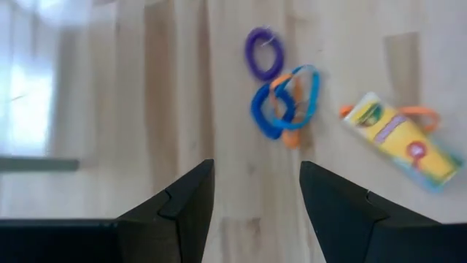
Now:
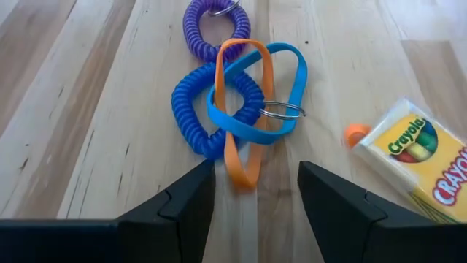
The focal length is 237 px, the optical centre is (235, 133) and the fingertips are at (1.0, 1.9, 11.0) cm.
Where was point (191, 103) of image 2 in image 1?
[260, 109]
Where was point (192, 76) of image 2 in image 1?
[257, 96]
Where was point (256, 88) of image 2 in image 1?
[292, 98]
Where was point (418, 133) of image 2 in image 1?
[373, 111]
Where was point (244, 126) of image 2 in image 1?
[288, 124]
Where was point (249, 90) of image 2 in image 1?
[288, 99]
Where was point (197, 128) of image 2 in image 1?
[266, 125]
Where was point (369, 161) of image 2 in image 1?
[347, 128]
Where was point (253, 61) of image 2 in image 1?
[289, 81]
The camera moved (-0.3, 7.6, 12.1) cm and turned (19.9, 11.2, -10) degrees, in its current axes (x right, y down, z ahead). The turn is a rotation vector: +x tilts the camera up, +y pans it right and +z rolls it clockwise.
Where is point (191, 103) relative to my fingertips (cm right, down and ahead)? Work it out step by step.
Match in image 1: (260, 109)
Lens distortion: small
With the camera's turn undone = (260, 109) rotated by (-19.9, -11.2, 10) degrees = (210, 193)
Disparity in y = 193 - 103 = 90 px
Pixels from centre = 193 - 133 = 60 px
Depth = (focal length * move down - pixels from centre * move ahead) / disparity = (237 * 7.6 - 60 * 12.1) / 90 = (1801.2 - 726) / 90 = 1075.2 / 90 = 11.9 cm
Right of the camera = (x - centre x) * depth / focal length = (191 - 235) * 11.9 / 237 = -2.2 cm
Down from the camera = (y - centre y) * depth / focal length = (103 - 133) * 11.9 / 237 = -1.5 cm
From the fingertips = (right, down, depth) - fingertips = (-2.2, -1.5, 11.9) - (1.0, 1.9, 11.0) = (-3.2, -3.4, 0.9) cm
Between the fingers? no
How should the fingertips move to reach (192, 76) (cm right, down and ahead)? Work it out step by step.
Match in image 1: (257, 96)
Lens distortion: small
With the camera's turn undone = (257, 96) rotated by (-19.9, -11.2, 10) degrees = (209, 179)
Disparity in y = 179 - 76 = 103 px
Pixels from centre = 179 - 133 = 46 px
Depth = (focal length * move down - pixels from centre * move ahead) / disparity = (237 * 7.6 - 46 * 12.1) / 103 = (1801.2 - 556.6) / 103 = 1244.6 / 103 = 12.1 cm
Right of the camera = (x - centre x) * depth / focal length = (192 - 235) * 12.1 / 237 = -2.2 cm
Down from the camera = (y - centre y) * depth / focal length = (76 - 133) * 12.1 / 237 = -2.9 cm
From the fingertips = (right, down, depth) - fingertips = (-2.2, -2.9, 12.1) - (1.0, 1.9, 11.0) = (-3.2, -4.8, 1.1) cm
Between the fingers? no
